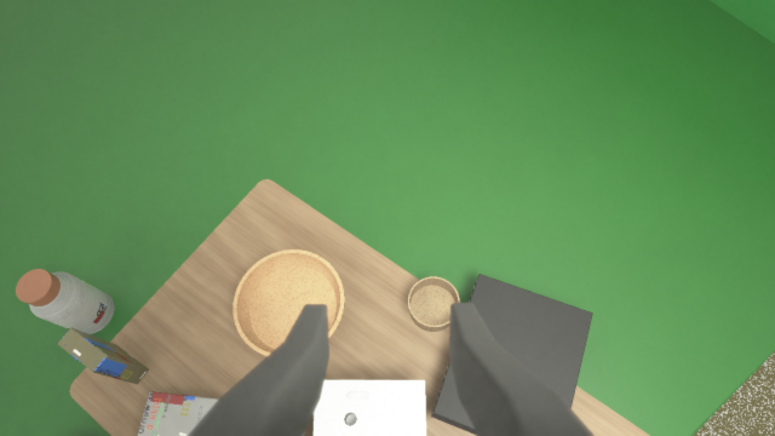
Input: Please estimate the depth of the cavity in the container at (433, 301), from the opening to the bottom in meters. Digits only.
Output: 0.021
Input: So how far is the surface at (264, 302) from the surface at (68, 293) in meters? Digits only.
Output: 0.171
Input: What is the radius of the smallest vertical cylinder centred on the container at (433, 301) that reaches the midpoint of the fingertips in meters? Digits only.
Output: 0.107
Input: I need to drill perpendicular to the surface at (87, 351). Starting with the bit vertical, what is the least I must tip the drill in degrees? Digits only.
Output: 1
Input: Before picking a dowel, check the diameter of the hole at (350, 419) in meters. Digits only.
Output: 0.011
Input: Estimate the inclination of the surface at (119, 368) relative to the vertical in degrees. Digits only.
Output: 0
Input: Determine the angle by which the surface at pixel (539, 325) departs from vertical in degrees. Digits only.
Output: 90
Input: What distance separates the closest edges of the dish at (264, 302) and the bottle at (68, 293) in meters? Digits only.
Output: 0.131
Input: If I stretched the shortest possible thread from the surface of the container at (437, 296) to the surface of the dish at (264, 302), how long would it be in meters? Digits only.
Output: 0.061
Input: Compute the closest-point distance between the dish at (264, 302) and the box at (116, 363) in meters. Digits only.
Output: 0.094
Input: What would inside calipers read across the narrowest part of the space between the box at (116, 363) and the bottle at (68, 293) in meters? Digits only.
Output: 0.025
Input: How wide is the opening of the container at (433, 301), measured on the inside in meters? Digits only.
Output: 0.046
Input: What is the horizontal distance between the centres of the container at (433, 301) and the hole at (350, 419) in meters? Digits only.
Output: 0.129
